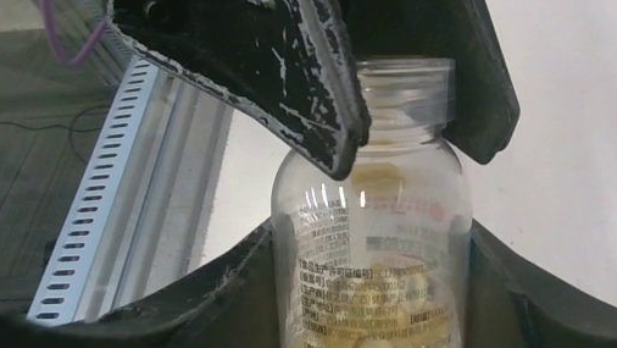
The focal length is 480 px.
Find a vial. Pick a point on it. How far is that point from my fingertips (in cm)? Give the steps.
Where the fingertips would meet: at (374, 227), depth ≈ 14.9 cm
Vial: at (372, 246), depth ≈ 10.4 cm
Forward = object depth - fingertip depth = 10.4 - 14.9 = -4.5 cm
Right of the fingertips ≈ 0.0 cm
Down from the fingertips ≈ -0.1 cm
Distance = √(forward² + right² + down²) = √((-4.5)² + 0.0² + (-0.1)²) = 4.5 cm
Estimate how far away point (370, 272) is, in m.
0.10
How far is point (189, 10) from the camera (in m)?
0.11
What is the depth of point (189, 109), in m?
0.45
